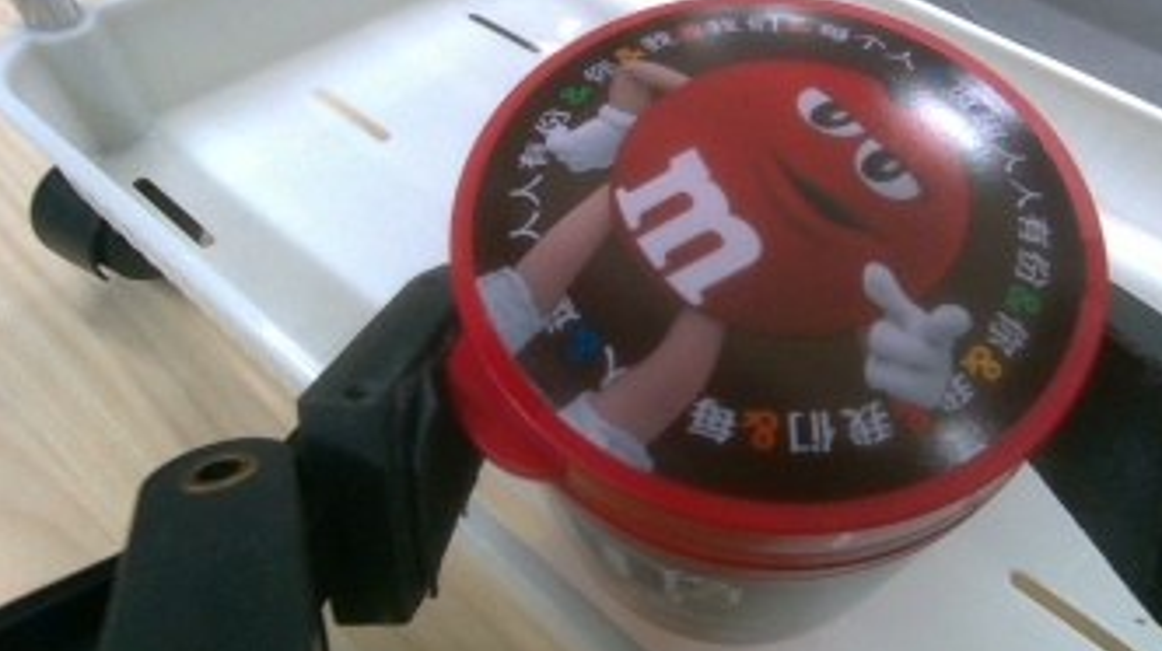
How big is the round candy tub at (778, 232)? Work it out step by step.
True size ≈ 6.4 cm
Edge pixels: (550, 56), (973, 509)
Size in the image = √((973 - 550)² + (509 - 56)²) = 620 px
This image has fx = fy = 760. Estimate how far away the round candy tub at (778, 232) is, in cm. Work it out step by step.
Distance from the camera = focal length × true size / size in the image = 760 × 6.4 / 620 = 7.8 cm
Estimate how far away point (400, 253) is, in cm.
20.0
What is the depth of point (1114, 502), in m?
0.079
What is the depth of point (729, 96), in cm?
8.5
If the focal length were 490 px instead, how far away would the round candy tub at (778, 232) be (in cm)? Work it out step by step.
Distance from the camera = focal length × true size / size in the image = 490 × 6.4 / 620 = 5.1 cm
